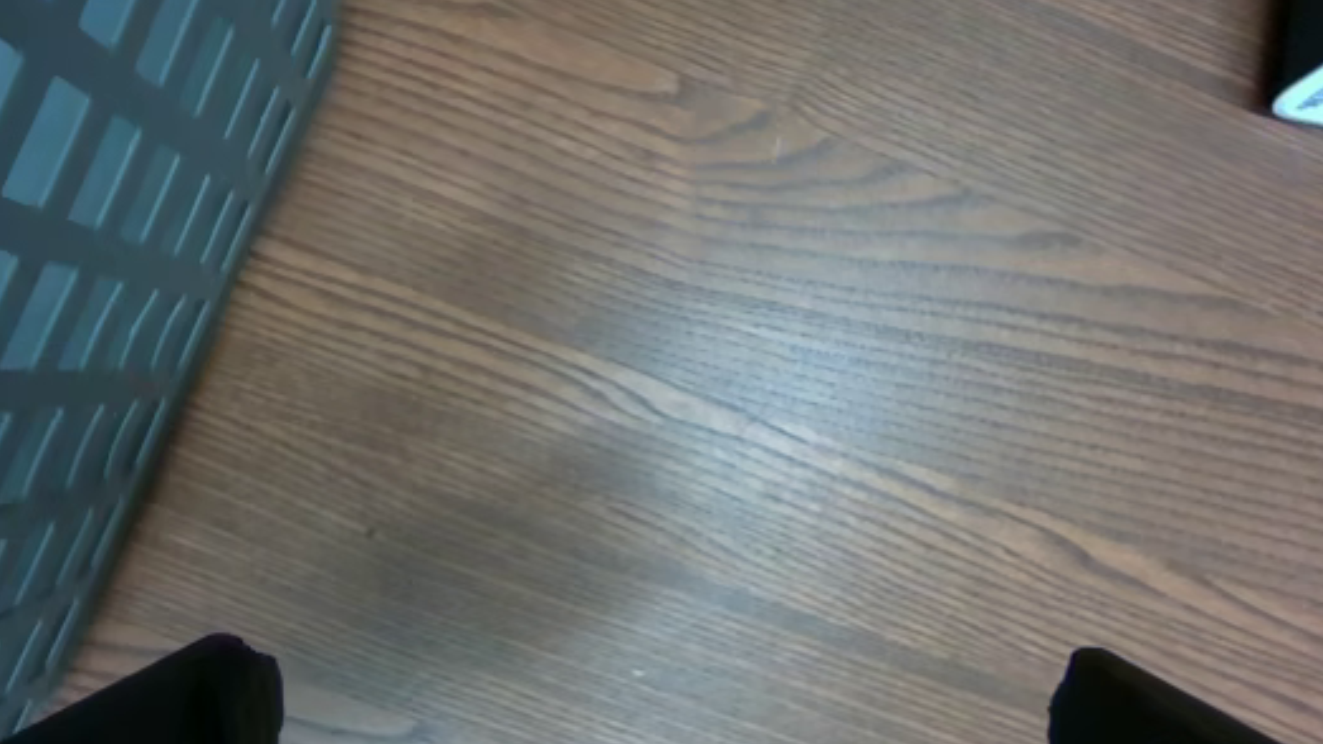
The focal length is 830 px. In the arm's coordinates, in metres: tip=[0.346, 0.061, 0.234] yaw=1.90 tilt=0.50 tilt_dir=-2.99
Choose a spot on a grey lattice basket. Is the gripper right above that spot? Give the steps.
Grey lattice basket: at (89, 72)
Where the gripper would land: (595, 496)
Error right in the picture ≈ -0.111 m
Error up in the picture ≈ 0.102 m
Picture right, in the arm's axes = (cos(yaw), sin(yaw)) = (cos(1.90), sin(1.90)) = (-0.323, 0.946)
Picture up, in the arm's axes = (-sin(yaw), cos(yaw)) = (-0.946, -0.323)
Move = error right × picture right + error up × picture up = -0.111 × (-0.323, 0.946) + 0.102 × (-0.946, -0.323) = (-0.061, -0.138) m
Target = tip + move = (0.346, 0.061) + (-0.061, -0.138) = (0.285, -0.077) m
Length of the move = √((-0.061)² + (-0.138)²) = 0.151 m
Lined up (within 0.02 m)? 0.151 ≥ 0.02, so no
